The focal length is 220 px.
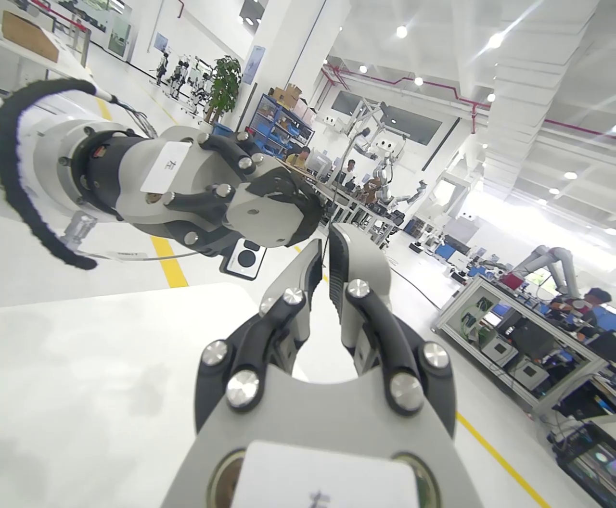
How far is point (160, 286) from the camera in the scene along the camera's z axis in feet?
4.01

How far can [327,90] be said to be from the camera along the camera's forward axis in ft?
23.88

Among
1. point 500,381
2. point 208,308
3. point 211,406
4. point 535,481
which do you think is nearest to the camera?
point 211,406

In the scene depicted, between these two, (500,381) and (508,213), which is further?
(508,213)

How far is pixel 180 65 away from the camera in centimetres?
561.6

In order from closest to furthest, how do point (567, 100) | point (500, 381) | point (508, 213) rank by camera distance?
point (500, 381) < point (567, 100) < point (508, 213)

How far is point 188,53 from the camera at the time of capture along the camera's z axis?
18.896 feet

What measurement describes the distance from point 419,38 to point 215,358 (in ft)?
22.07

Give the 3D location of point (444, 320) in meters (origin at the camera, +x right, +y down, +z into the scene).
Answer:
(1.541, 1.081, 2.783)

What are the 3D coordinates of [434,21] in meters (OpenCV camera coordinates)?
(2.140, -4.273, 4.240)

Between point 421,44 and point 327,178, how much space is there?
3685 mm

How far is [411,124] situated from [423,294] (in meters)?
5.20

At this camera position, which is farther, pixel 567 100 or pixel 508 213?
pixel 508 213

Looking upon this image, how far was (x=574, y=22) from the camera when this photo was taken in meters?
2.71

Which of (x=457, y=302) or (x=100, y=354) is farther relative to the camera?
(x=457, y=302)

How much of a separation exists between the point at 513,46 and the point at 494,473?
5.29 meters

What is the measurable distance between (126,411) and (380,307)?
408 mm

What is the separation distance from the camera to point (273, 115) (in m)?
4.88

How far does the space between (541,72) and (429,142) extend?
2.89 m

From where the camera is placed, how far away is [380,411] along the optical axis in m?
0.05

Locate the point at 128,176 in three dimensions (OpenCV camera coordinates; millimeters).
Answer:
(-119, -37, 129)

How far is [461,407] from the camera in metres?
1.81

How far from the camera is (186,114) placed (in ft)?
17.88
